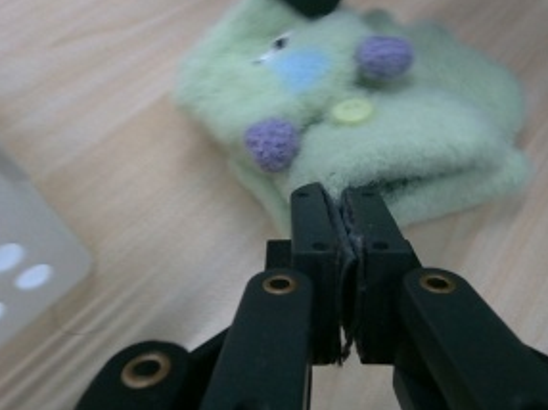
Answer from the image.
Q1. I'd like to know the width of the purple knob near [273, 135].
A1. 0.015 m

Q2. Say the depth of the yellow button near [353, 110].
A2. 0.126 m

